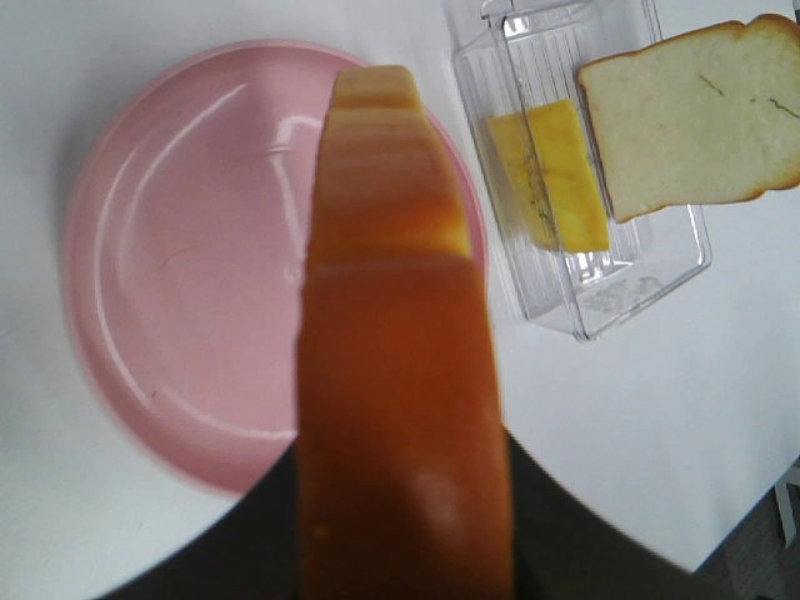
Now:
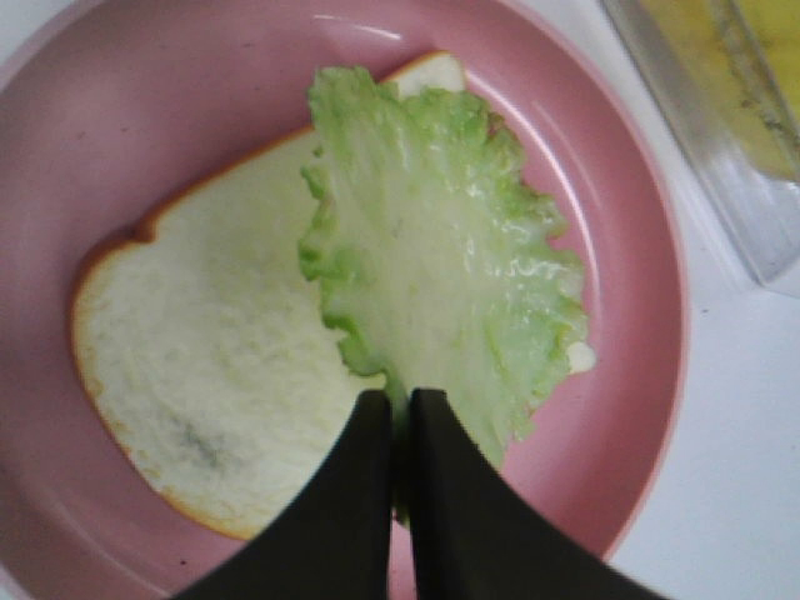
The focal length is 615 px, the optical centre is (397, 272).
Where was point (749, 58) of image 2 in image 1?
[537, 177]
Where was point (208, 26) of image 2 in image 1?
[267, 74]
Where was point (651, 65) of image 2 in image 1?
[490, 174]
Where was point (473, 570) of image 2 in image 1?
on the gripper
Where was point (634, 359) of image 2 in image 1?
hidden
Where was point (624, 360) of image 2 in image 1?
hidden
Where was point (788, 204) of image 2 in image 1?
[549, 274]
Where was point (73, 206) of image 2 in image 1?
[162, 147]
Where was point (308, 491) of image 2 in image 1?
on the gripper
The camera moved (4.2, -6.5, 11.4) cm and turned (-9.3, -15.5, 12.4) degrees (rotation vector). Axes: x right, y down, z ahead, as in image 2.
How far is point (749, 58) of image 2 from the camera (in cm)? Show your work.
Same point in image 1: (537, 177)
Lens distortion: small
Corrected for the turn = (537, 177) rotated by (9.3, 15.5, -12.4) degrees = (698, 3)
Shift in y = 3 - 58 = -55 px
Pixels from centre = 3 - 272 = -269 px
Depth = (focal length * move down - pixels from centre * move ahead) / shift = (615 * (-6.5) - (-269) * 11.4) / (-55) = (-3997.5 - (-3066.6)) / (-55) = -930.9 / (-55) = 16.9 cm
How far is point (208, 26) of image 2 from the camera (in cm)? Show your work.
Same point in image 1: (267, 74)
Lens distortion: small
Corrected for the turn = (267, 74) rotated by (9.3, 15.5, -12.4) degrees = (380, -19)
Shift in x = 380 - 208 = 172 px
Pixels from centre = 380 - 397 = -17 px
Depth = (focal length * move right - pixels from centre * move ahead) / shift = (615 * 4.2 - (-17) * 11.4) / 172 = (2583 - (-193.8)) / 172 = 2776.8 / 172 = 16.1 cm
